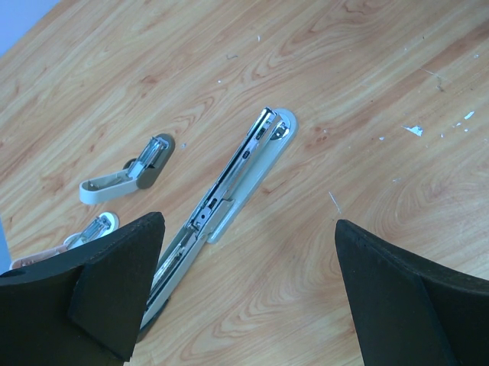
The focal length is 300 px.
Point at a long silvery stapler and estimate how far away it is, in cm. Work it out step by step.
Position in the image: (273, 130)
Edges: (194, 211), (224, 231)
Apparent size = √((224 − 194)² + (231 − 211)²) = 36 px
Actual size ≈ 3.6 cm
Depth = focal length × actual size ÷ apparent size = 300 × 3.6 ÷ 36 = 30.0 cm
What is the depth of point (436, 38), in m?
0.269
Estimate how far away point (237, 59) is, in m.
0.335
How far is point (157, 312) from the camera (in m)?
0.300
